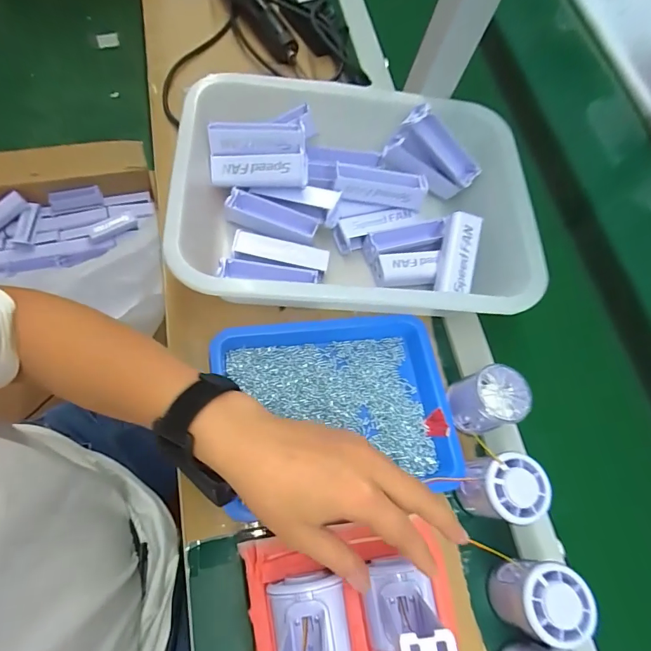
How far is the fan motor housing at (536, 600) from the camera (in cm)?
34.5
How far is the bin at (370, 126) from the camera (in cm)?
44.5
